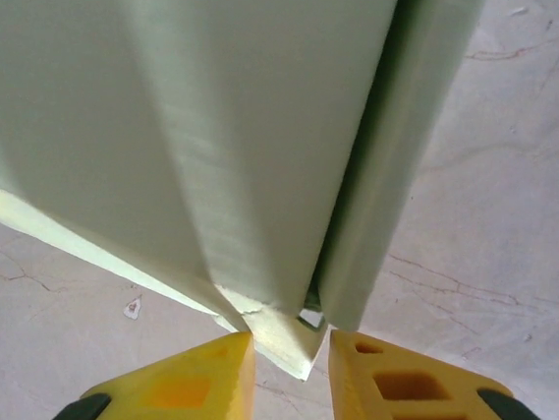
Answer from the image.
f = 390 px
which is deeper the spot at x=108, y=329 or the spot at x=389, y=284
The spot at x=108, y=329.
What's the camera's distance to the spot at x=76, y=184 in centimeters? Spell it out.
Eight centimetres.
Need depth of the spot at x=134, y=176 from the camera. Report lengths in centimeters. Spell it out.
Eight centimetres.
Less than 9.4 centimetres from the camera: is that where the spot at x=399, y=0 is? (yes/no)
Yes.
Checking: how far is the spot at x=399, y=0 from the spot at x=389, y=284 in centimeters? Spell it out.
Six centimetres.
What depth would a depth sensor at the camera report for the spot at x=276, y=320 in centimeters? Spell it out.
Eight centimetres.
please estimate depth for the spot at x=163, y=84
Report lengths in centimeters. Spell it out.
Eight centimetres.
